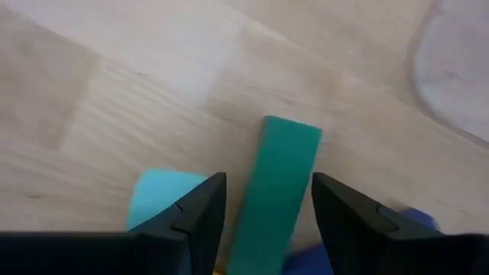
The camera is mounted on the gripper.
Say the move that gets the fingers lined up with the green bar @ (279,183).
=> Right: 0.4 cm / down: 0.3 cm.
